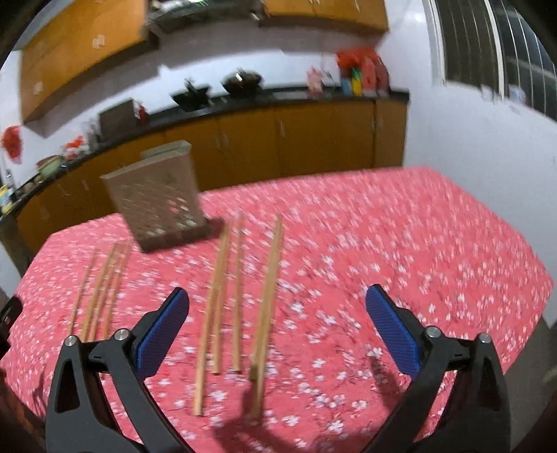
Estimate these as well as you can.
> Determine whether the spot at [149, 255] or the spot at [335, 383] is closer to the camera.
the spot at [335, 383]
> Determine whether the spot at [300, 105] or the spot at [315, 171] is closer to the camera.
the spot at [300, 105]
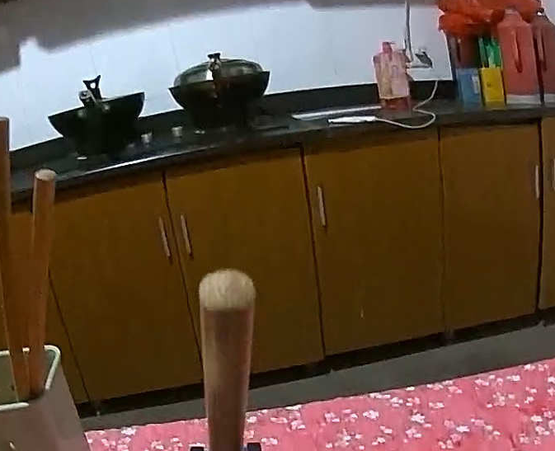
> Determine whether the spot at [447, 67] or the spot at [349, 161] is closer to the camera.
the spot at [349, 161]
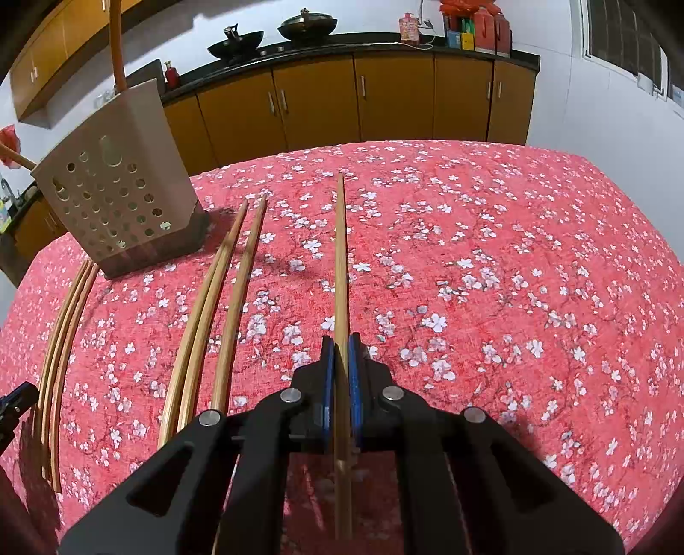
> Determine whether the spot at [375, 164] or the spot at [540, 257] is closer to the camera.
the spot at [540, 257]
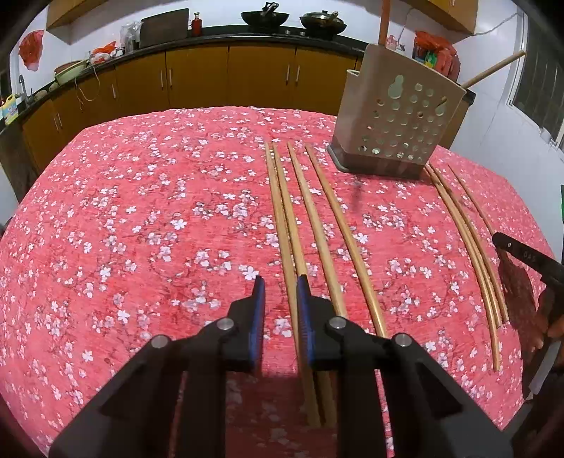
> Determine whether the spot at [122, 330] or the spot at [144, 83] is closer to the camera.
the spot at [122, 330]
